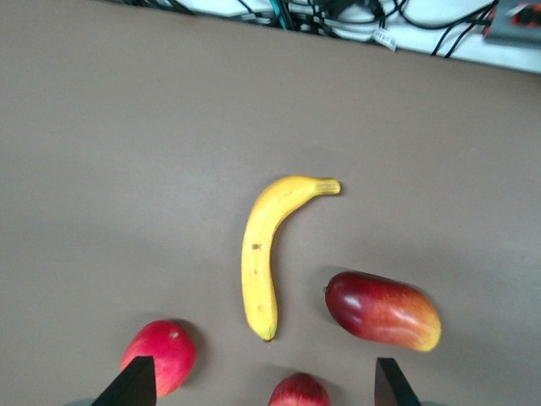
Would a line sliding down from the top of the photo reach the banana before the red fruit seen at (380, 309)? Yes
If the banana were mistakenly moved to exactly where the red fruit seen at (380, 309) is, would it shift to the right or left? Right
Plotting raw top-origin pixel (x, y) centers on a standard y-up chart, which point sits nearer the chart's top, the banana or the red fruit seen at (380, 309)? The red fruit
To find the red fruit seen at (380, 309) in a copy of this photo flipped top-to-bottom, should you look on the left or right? Right
